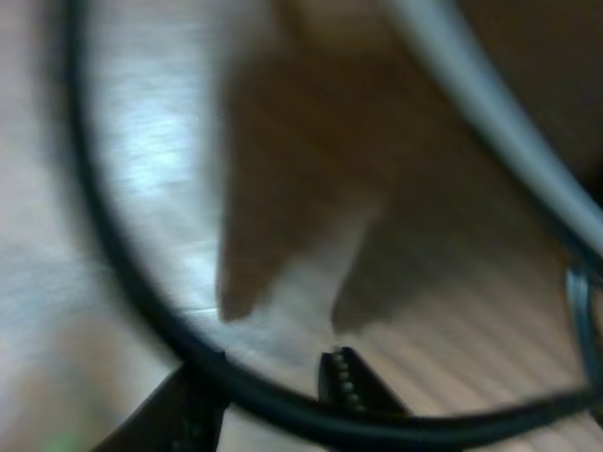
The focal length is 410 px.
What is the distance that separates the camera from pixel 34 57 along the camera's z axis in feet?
0.235

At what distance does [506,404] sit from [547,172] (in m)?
0.071

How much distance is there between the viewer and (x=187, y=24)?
0.230 ft

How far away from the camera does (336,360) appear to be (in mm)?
89

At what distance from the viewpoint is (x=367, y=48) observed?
7.3 cm

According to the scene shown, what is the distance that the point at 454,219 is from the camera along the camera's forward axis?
9.0cm

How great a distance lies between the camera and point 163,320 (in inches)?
4.06

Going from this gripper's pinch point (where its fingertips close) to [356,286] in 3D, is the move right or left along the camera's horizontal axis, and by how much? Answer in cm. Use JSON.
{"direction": "right", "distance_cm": 2.0}

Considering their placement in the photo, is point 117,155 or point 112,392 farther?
point 112,392

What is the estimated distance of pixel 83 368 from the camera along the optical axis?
0.112 meters

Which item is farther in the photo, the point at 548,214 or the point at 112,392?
the point at 112,392

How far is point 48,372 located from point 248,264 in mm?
71

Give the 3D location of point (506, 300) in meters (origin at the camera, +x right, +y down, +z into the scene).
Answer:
(0.049, 0.018, 0.101)

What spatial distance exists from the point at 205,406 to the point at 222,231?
1.43 inches

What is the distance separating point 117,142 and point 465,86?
68mm

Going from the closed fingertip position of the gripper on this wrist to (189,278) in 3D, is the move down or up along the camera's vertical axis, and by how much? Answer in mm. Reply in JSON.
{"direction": "up", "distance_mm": 21}

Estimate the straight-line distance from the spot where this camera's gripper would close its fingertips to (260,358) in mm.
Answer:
16

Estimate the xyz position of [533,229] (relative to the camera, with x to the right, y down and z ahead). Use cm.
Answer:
(5.0, 0.1, 9.1)

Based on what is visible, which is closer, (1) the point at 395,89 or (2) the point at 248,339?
(1) the point at 395,89

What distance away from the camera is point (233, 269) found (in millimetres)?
96

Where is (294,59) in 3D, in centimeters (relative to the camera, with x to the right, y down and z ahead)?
(-0.1, -3.0, 7.4)

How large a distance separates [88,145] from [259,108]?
0.118 feet

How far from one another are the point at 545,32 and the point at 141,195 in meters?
0.082

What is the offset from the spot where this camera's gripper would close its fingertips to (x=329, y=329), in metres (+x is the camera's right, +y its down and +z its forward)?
(0.014, -0.007, 0.010)

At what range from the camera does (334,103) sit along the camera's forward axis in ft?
0.255
